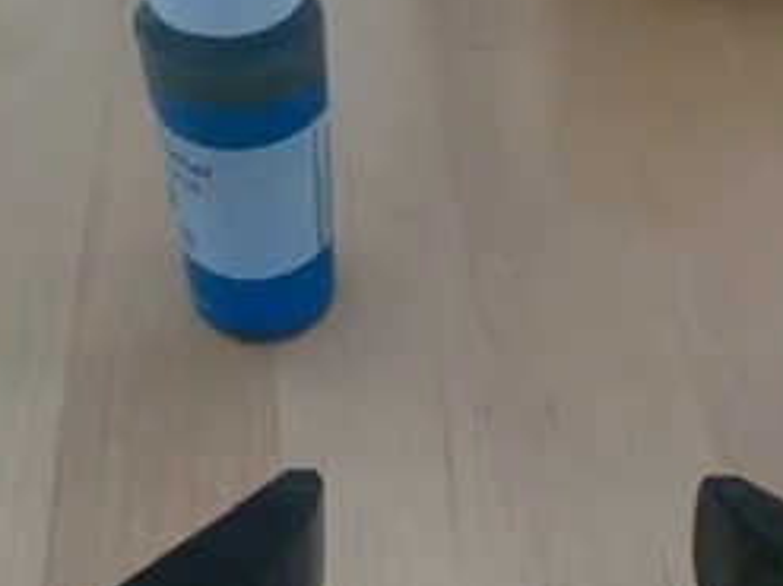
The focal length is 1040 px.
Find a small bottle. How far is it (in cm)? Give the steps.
Location: (232, 23)
Opposite edges: (146, 85), (323, 49)
Size in pixels = sqrt((323 - 146)^2 + (85 - 49)^2) = 181 px
Physical size ≈ 3.3 cm
Distance from the camera = focal length * physical size / size in pixels = 1040 * 3.3 / 181 = 19.0 cm
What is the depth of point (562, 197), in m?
0.27
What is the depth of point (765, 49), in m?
0.31
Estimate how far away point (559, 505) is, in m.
0.21
